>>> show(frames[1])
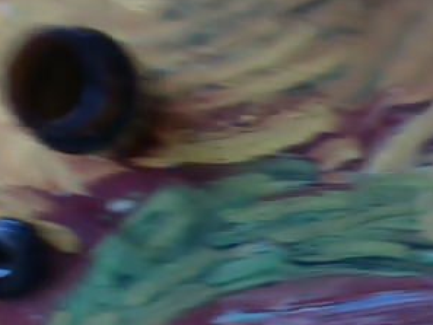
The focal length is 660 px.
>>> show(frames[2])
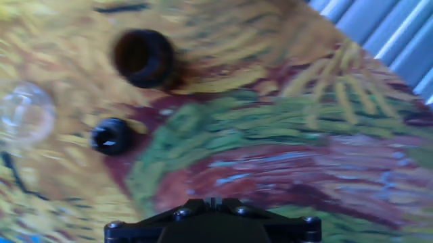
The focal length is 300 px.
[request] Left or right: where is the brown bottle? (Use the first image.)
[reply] Left.
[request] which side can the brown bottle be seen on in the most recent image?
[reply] Left.
